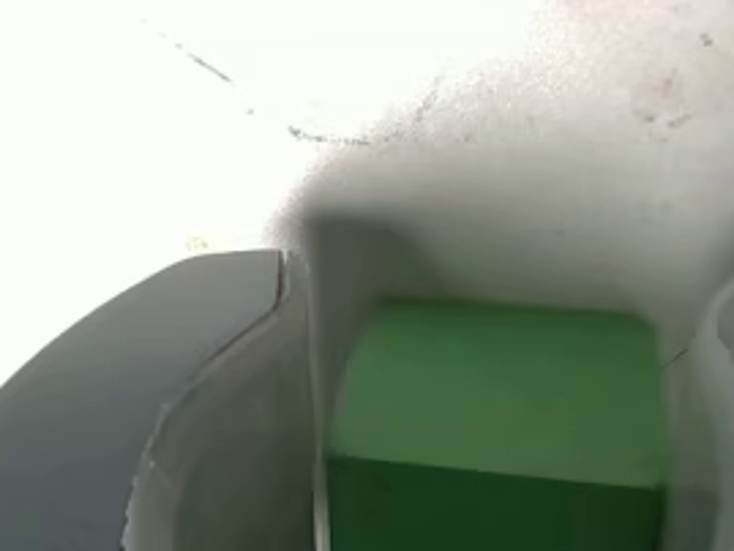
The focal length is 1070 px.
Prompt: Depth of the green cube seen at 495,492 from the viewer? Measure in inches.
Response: Close to 4.5 in.

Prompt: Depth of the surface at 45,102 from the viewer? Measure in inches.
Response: Close to 6.1 in.

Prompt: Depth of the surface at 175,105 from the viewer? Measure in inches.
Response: Close to 5.9 in.

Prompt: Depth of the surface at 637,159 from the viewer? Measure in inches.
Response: Close to 5.6 in.

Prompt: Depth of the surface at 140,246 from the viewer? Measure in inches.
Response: Close to 6.4 in.

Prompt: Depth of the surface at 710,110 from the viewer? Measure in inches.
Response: Close to 5.5 in.

